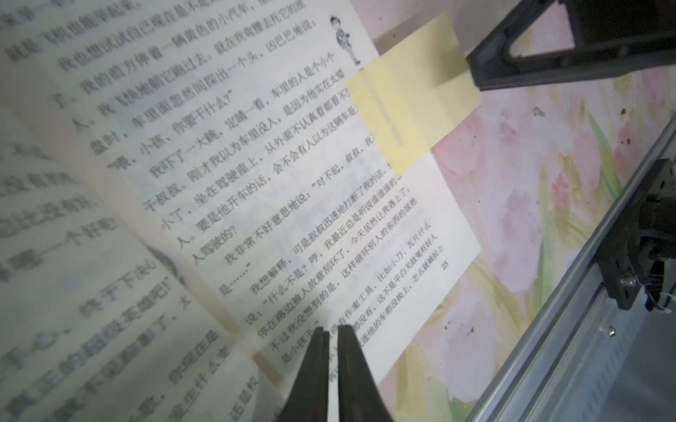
Q1. Distance of the spot at x=135, y=374 from the lens?
A1. The spot at x=135, y=374 sits 7.3 cm from the camera.

Q2. how far away is the spot at x=346, y=323 from the camera in this shot
A2. From the viewpoint of this photo, the spot at x=346, y=323 is 11.2 cm away.

Q3. what is distance between the spot at x=518, y=111 and the spot at x=409, y=101
A3. In the real scene, the spot at x=518, y=111 and the spot at x=409, y=101 are separated by 12.3 cm, point to point.

Q4. Between the spot at x=346, y=323 and the spot at x=541, y=395, what's the distance?
A4. The spot at x=541, y=395 lies at a distance from the spot at x=346, y=323 of about 20.3 cm.

Q5. How do the spot at x=409, y=101 and the spot at x=518, y=111 compare, which is closer to the camera?
A5. In the comparison between the spot at x=409, y=101 and the spot at x=518, y=111, the closer to the camera is the spot at x=409, y=101.

Q6. Tell me the distance between the spot at x=590, y=366 and the spot at x=135, y=374.
A6. The spot at x=590, y=366 and the spot at x=135, y=374 sit about 34.5 cm from each other.

Q7. camera-to-spot at x=590, y=366 minus camera-to-spot at x=199, y=264?
A7. The depth offset of the spot at x=590, y=366 relative to the spot at x=199, y=264 is 13.1 cm.

